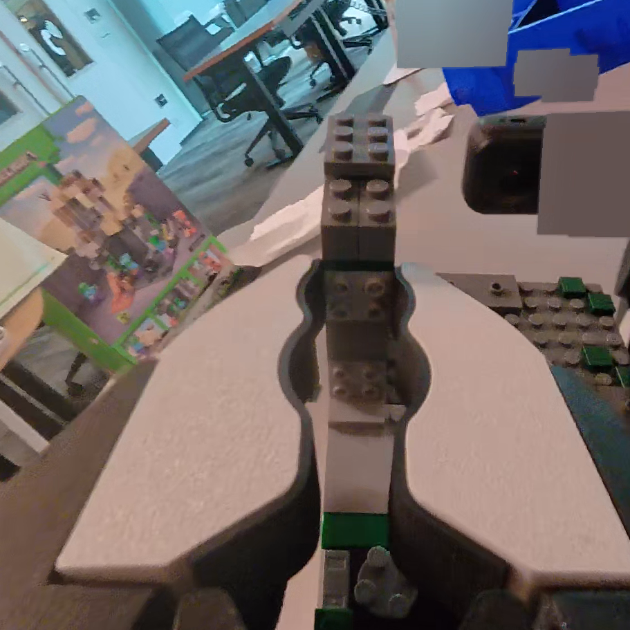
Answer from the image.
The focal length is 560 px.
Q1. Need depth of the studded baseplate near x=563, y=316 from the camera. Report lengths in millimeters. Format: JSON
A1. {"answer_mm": 185}

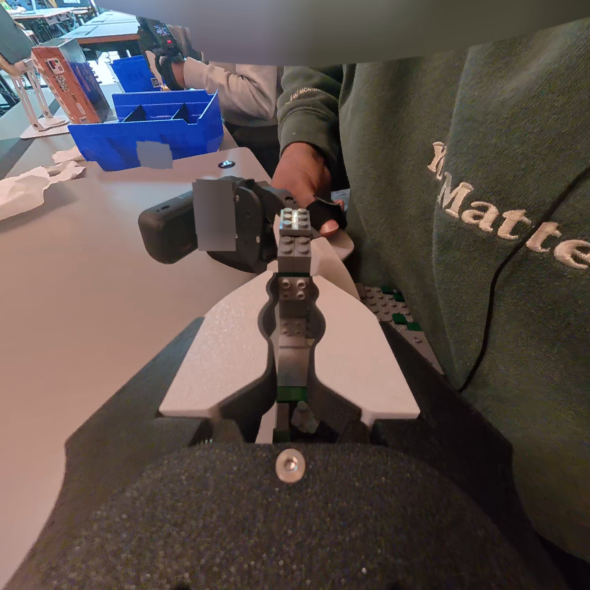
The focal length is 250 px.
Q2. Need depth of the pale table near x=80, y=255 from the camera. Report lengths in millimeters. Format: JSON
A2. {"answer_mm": 345}

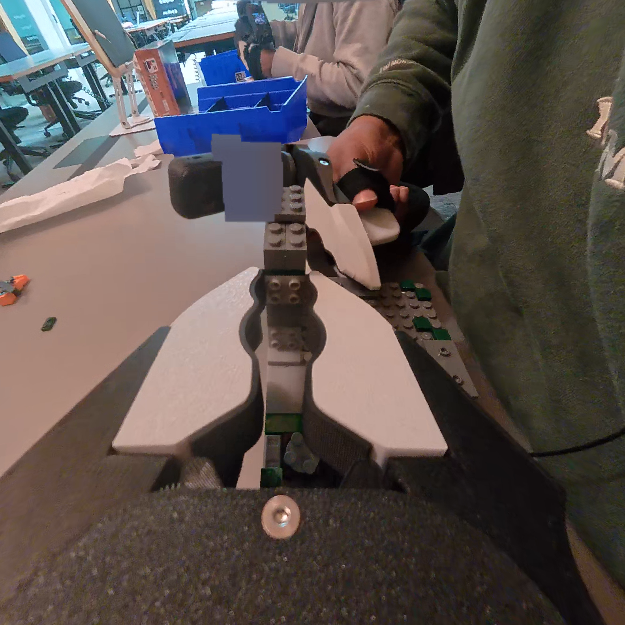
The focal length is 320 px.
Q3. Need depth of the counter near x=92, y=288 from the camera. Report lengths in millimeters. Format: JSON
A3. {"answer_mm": 342}

